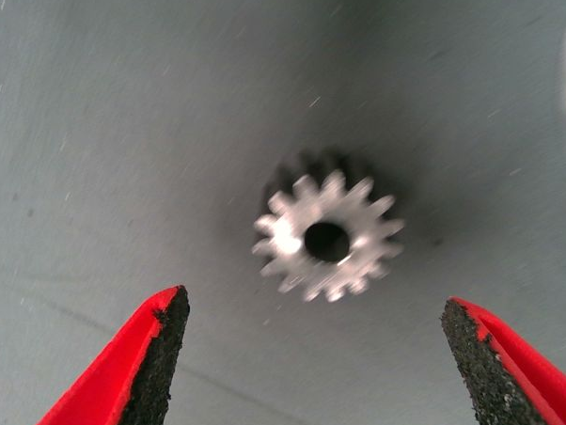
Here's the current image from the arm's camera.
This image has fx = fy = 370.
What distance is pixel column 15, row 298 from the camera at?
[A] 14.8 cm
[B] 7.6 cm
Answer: A
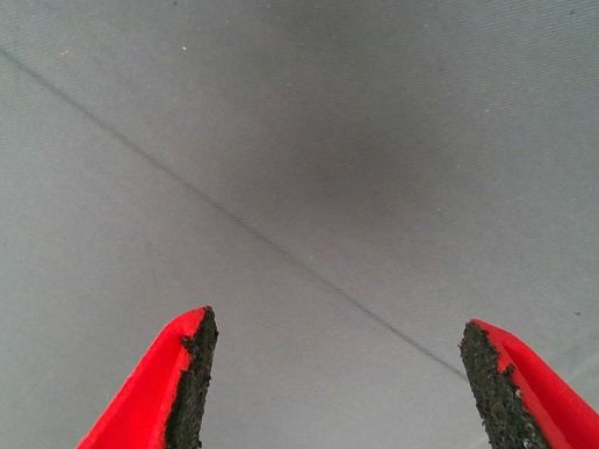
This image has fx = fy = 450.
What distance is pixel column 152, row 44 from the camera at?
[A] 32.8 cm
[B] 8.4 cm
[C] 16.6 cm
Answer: C
